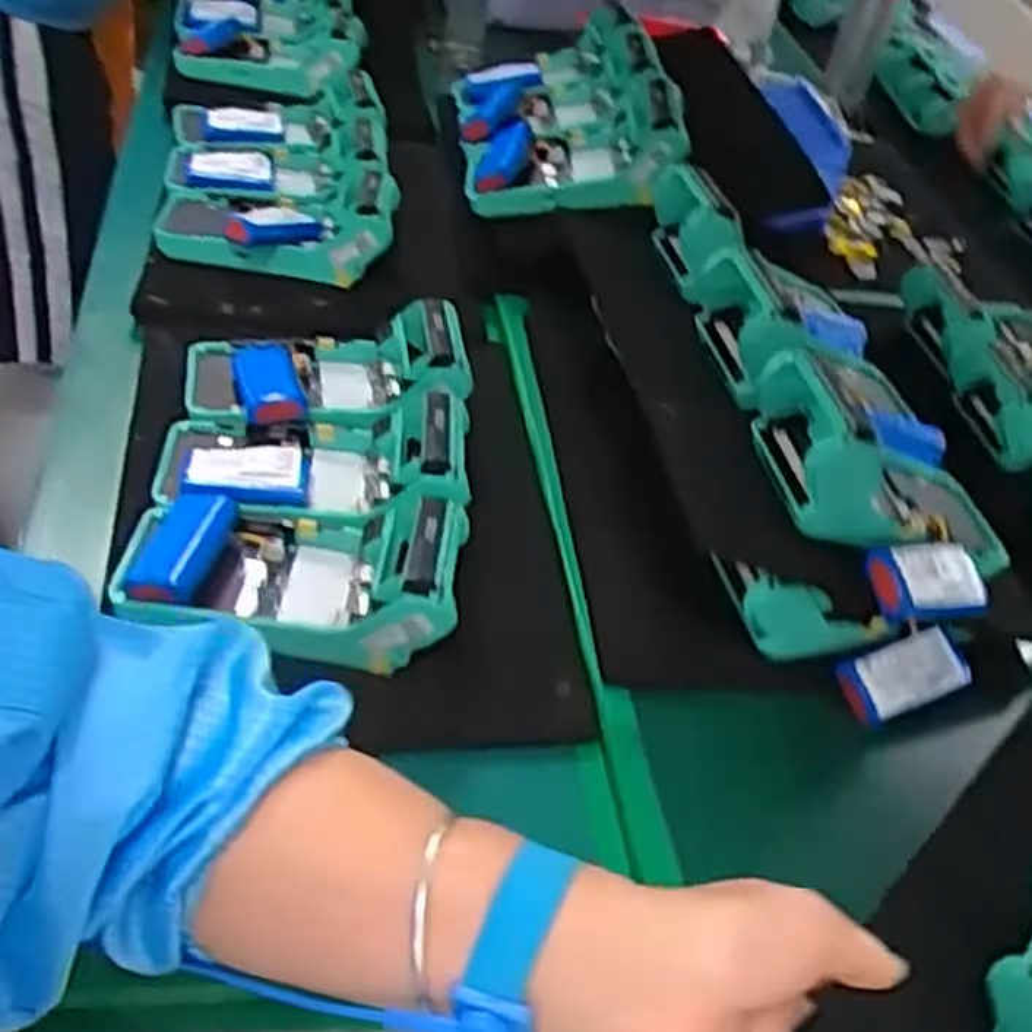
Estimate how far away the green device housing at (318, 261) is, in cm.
76.6
